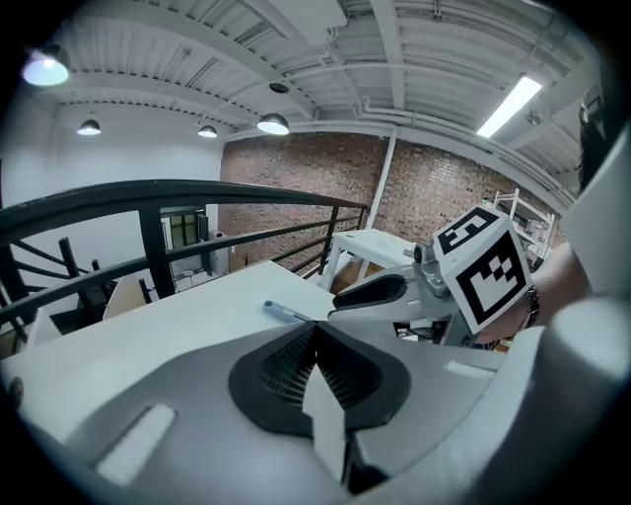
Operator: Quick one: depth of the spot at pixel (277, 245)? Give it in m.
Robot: 3.94m or so.
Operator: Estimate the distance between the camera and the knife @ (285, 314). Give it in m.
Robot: It's roughly 0.27m from the lens.
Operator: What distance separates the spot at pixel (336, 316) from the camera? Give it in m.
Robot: That's 0.15m.
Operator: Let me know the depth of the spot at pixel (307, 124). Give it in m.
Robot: Looks like 2.79m.
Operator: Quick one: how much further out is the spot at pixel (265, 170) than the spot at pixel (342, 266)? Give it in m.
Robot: My estimate is 1.44m.
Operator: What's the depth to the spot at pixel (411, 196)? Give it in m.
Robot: The camera is 2.34m from the spot at pixel (411, 196).
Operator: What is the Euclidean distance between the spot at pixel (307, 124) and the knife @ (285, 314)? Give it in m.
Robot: It comes to 3.93m.
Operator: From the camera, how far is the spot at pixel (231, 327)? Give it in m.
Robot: Around 0.22m.
